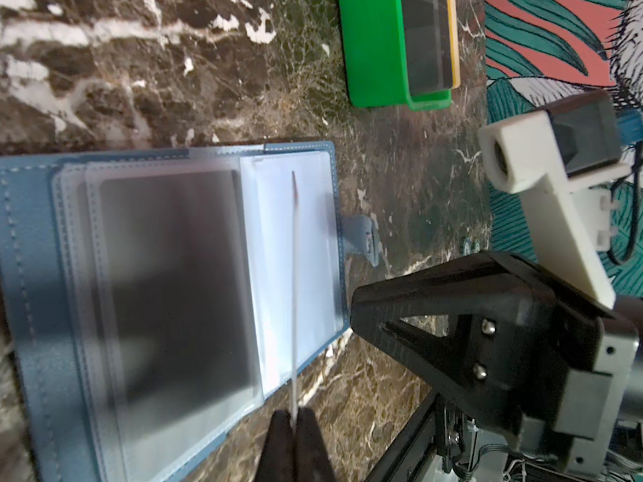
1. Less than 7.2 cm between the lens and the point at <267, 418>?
no
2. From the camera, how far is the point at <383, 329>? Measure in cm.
It's about 20.4 cm away.
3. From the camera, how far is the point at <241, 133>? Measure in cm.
Approximately 15.4 cm.
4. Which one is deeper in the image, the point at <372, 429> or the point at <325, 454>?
Farther: the point at <372, 429>
